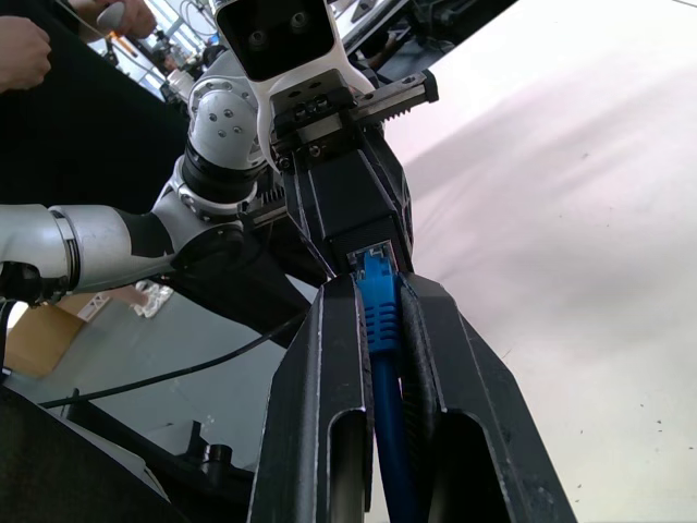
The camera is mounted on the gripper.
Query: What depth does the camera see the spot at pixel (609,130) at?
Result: 0.302 m.
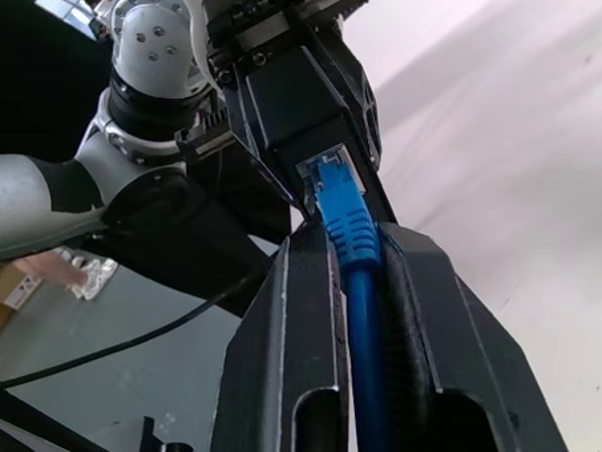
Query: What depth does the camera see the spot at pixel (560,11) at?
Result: 0.338 m.
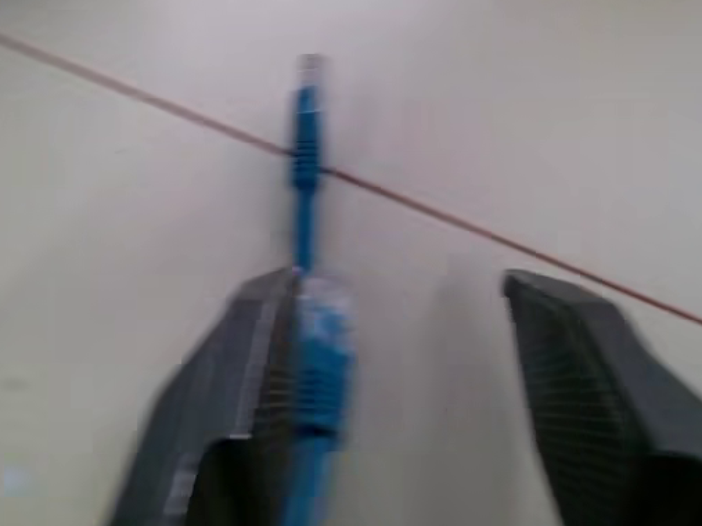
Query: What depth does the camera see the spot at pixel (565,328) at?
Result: 0.079 m.
